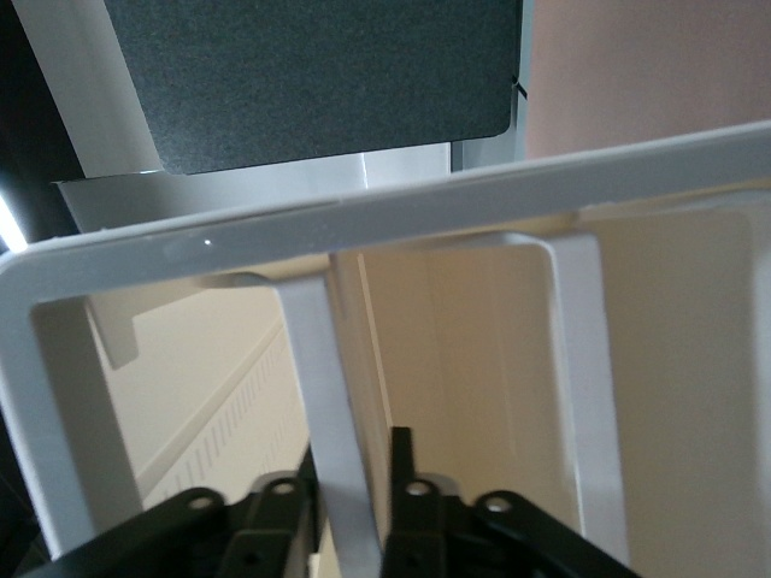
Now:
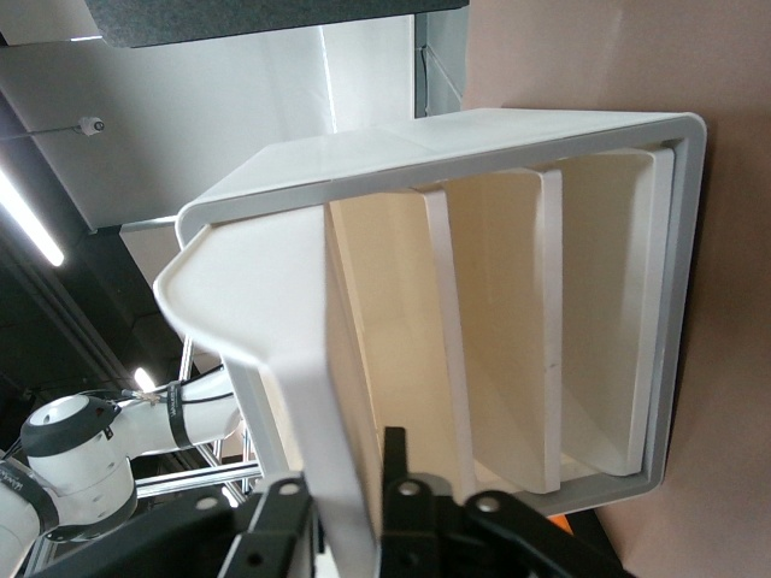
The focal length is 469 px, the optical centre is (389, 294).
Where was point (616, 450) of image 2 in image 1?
out of view
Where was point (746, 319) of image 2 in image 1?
out of view
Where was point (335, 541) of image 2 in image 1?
moved
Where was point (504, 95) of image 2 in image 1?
hidden
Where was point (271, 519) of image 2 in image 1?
on the gripper
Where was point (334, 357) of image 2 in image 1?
moved
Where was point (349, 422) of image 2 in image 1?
moved
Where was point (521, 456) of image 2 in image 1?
out of view
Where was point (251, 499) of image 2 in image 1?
on the gripper
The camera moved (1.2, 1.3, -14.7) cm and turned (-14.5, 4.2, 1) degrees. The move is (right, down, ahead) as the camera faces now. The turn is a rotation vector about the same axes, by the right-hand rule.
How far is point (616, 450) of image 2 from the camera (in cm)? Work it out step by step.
Match in image 1: out of view, so can't triangulate
Depth ≈ 37.6 cm
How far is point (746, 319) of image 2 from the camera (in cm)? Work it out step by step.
Match in image 1: out of view, so can't triangulate
Depth ≈ 25.9 cm
